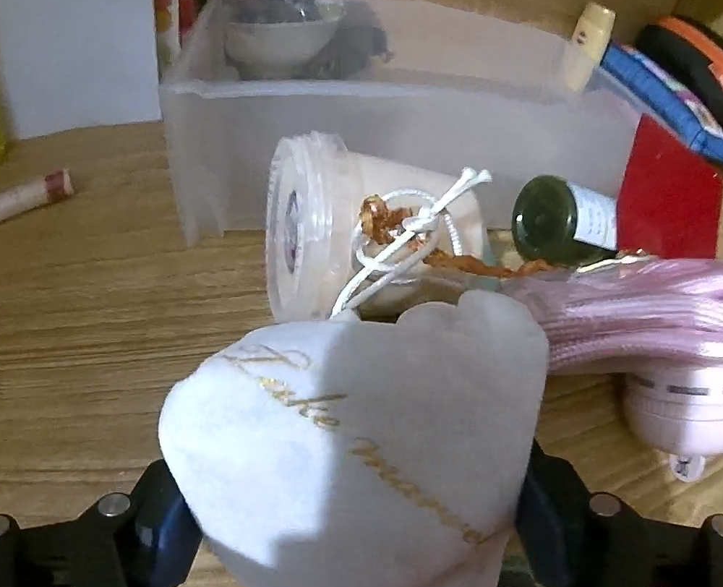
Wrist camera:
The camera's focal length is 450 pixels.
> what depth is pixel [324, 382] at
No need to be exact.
87 mm from the camera.
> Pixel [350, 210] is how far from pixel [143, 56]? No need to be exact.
It comes to 219 mm.
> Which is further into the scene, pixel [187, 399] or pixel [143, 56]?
I'd go with pixel [143, 56].
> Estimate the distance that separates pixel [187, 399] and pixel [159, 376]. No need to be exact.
Just about 74 mm.
